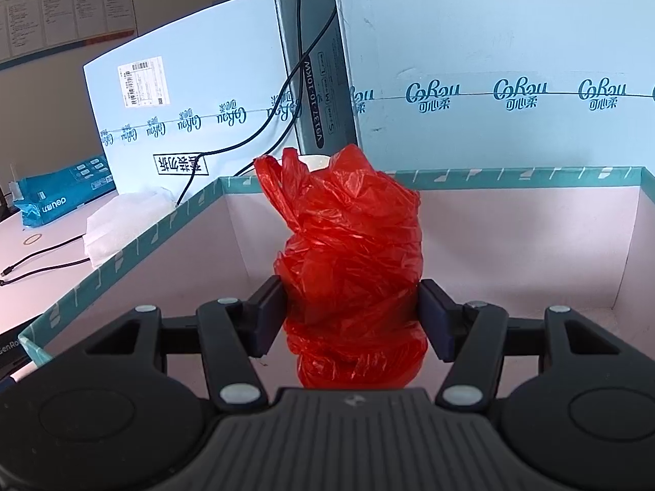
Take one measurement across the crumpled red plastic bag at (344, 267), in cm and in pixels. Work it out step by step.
Actual span ≈ 4.8 cm
Opposite edges: (280, 279), (422, 254)
Span in the image = √((422 − 280)² + (279 − 254)²) = 144 px
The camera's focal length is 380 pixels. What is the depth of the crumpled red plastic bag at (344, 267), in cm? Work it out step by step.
Distance = focal length × actual span / span in the image = 380 × 4.8 / 144 = 12.7 cm
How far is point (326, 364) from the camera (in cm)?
11.7
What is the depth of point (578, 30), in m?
0.27
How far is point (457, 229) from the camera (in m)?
0.23
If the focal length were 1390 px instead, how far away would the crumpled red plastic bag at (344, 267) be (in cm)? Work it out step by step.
Distance = focal length × actual span / span in the image = 1390 × 4.8 / 144 = 46.3 cm
